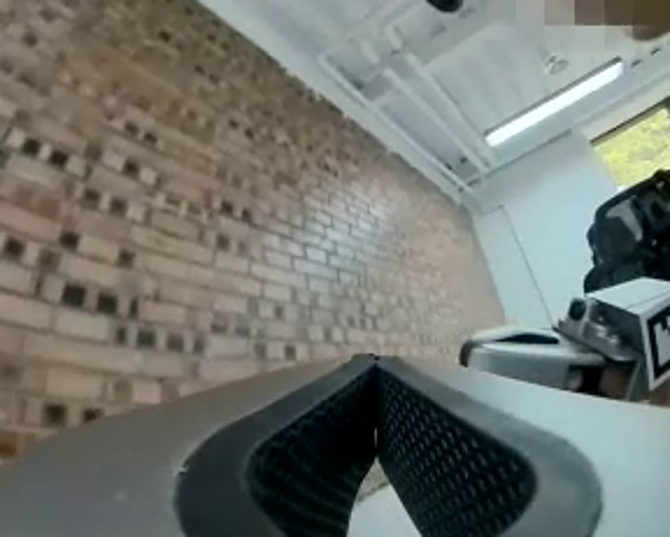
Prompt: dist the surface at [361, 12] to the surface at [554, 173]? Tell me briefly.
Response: About 217 cm apart.

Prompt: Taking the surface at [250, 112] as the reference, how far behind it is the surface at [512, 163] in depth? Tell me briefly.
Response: by 165 cm

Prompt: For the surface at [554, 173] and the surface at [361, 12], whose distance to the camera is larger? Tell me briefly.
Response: The surface at [554, 173], I'd say.

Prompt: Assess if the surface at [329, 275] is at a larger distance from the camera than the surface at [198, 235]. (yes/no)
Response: yes

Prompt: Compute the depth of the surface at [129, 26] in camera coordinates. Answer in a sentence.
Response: It's about 87 cm away.

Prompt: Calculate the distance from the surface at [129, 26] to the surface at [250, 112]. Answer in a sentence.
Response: The distance is about 53 cm.

